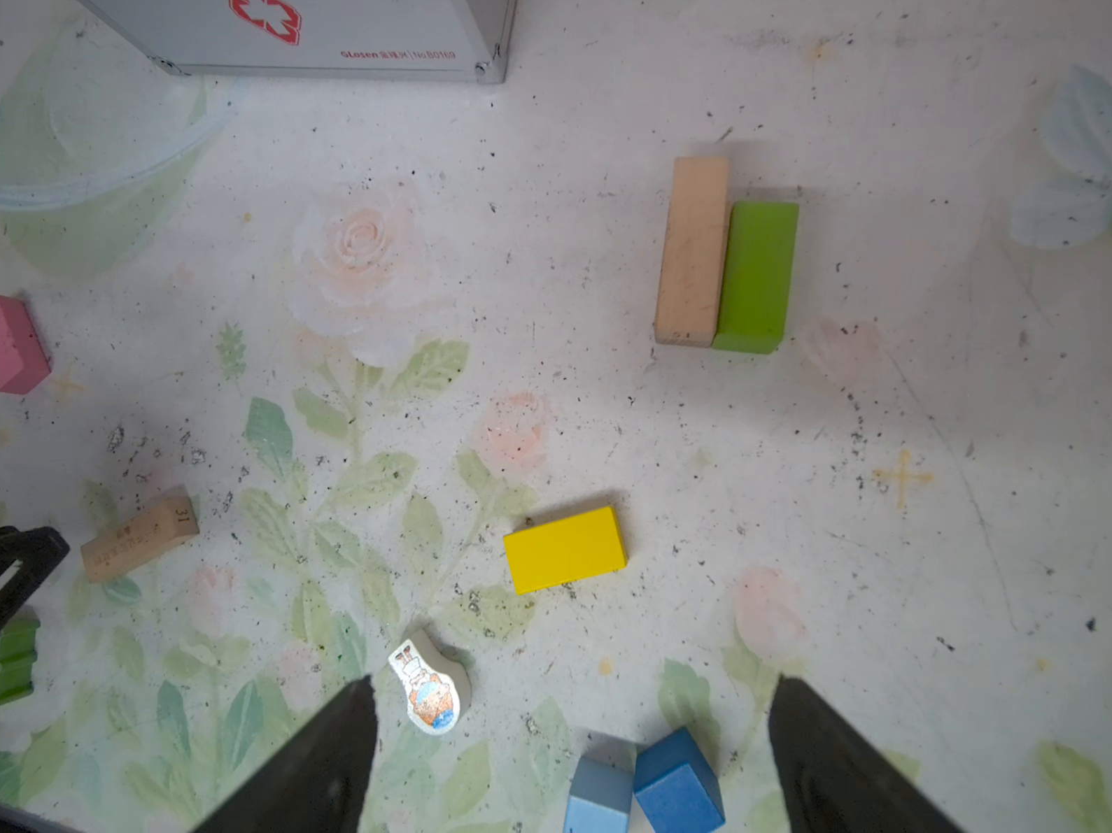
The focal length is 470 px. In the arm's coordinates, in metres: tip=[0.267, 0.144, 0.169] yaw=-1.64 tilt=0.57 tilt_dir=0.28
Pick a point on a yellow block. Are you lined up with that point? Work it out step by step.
Yellow block: at (561, 551)
Going straight down, the gripper lands at: (634, 558)
Offset right in the image ≈ -0.035 m
Offset up in the image ≈ 0.005 m
Image right, in the arm's axes = (cos(yaw), sin(yaw)) = (cos(-1.64), sin(-1.64)) = (-0.069, -0.998)
Image up, in the arm's axes = (-sin(yaw), cos(yaw)) = (0.998, -0.069)
Move = offset right × image right + offset up × image up = -0.035 × (-0.069, -0.998) + 0.005 × (0.998, -0.069) = (0.007, 0.035) m
New position = tip + move = (0.267, 0.144) + (0.007, 0.035) = (0.274, 0.179) m
Distance to move = √(0.007² + 0.035²) = 0.036 m
Lined up (within 0.02 m)? 0.036 ≥ 0.02, so no
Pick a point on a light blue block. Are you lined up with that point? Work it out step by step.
Light blue block: at (603, 787)
Going straight down, the gripper lands at: (634, 558)
Offset right in the image ≈ -0.015 m
Offset up in the image ≈ -0.100 m
Image right, in the arm's axes = (cos(yaw), sin(yaw)) = (cos(-1.64), sin(-1.64)) = (-0.069, -0.998)
Image up, in the arm's axes = (-sin(yaw), cos(yaw)) = (0.998, -0.069)
Move = offset right × image right + offset up × image up = -0.015 × (-0.069, -0.998) + (-0.100) × (0.998, -0.069) = (-0.099, 0.022) m
New position = tip + move = (0.267, 0.144) + (-0.099, 0.022) = (0.168, 0.166) m
Distance to move = √((-0.099)² + 0.022²) = 0.101 m
Lined up (within 0.02 m)? 0.101 ≥ 0.02, so no
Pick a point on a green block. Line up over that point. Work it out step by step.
Green block: at (762, 233)
Going straight down, the gripper lands at: (634, 558)
Offset right in the image ≈ 0.064 m
Offset up in the image ≈ 0.146 m
Image right, in the arm's axes = (cos(yaw), sin(yaw)) = (cos(-1.64), sin(-1.64)) = (-0.069, -0.998)
Image up, in the arm's axes = (-sin(yaw), cos(yaw)) = (0.998, -0.069)
Move = offset right × image right + offset up × image up = 0.064 × (-0.069, -0.998) + 0.146 × (0.998, -0.069) = (0.141, -0.074) m
New position = tip + move = (0.267, 0.144) + (0.141, -0.074) = (0.408, 0.070) m
Distance to move = √(0.141² + (-0.074)²) = 0.159 m
Lined up to begin with (within 0.02 m)? 0.159 ≥ 0.02, so no
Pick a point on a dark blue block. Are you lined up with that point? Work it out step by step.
Dark blue block: at (678, 793)
Going straight down, the gripper lands at: (634, 558)
Offset right in the image ≈ 0.021 m
Offset up in the image ≈ -0.092 m
Image right, in the arm's axes = (cos(yaw), sin(yaw)) = (cos(-1.64), sin(-1.64)) = (-0.069, -0.998)
Image up, in the arm's axes = (-sin(yaw), cos(yaw)) = (0.998, -0.069)
Move = offset right × image right + offset up × image up = 0.021 × (-0.069, -0.998) + (-0.092) × (0.998, -0.069) = (-0.093, -0.015) m
New position = tip + move = (0.267, 0.144) + (-0.093, -0.015) = (0.174, 0.129) m
Distance to move = √((-0.093)² + (-0.015)²) = 0.094 m
Lined up (within 0.02 m)? 0.094 ≥ 0.02, so no
